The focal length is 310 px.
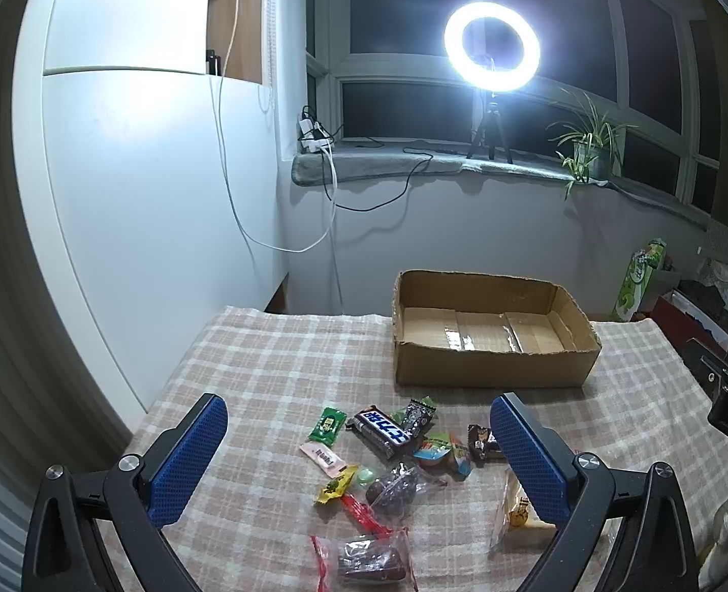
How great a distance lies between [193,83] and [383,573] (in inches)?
23.87

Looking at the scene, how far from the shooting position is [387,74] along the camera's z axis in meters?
1.196

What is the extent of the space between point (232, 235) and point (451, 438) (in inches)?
19.64

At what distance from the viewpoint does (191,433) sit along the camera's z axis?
0.075m

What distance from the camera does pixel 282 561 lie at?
0.565ft

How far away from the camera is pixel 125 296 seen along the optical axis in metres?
0.279

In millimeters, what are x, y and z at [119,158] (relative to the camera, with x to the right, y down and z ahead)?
(-267, -154, 241)

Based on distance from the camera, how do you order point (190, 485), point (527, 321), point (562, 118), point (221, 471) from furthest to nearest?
point (562, 118) > point (527, 321) > point (221, 471) > point (190, 485)

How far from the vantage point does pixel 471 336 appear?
412mm

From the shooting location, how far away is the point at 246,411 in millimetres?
310

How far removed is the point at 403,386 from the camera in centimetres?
34.4

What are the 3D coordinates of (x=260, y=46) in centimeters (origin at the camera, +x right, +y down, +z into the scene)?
(-25.0, -61.3, 55.4)

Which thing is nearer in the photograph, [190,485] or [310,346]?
[190,485]

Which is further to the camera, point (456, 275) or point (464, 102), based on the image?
point (464, 102)

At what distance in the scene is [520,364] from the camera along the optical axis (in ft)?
0.989

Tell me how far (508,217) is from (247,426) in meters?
0.774

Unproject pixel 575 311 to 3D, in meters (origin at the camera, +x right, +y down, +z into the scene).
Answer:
(0.298, 0.019, 0.368)

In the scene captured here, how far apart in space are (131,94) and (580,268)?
111.5 cm

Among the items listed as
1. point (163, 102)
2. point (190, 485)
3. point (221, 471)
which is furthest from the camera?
point (163, 102)

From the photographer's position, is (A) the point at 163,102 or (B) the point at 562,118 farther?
(B) the point at 562,118

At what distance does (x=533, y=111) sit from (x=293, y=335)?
1.577 m

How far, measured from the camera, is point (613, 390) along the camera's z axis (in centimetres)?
30.7

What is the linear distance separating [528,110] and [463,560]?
171.0cm
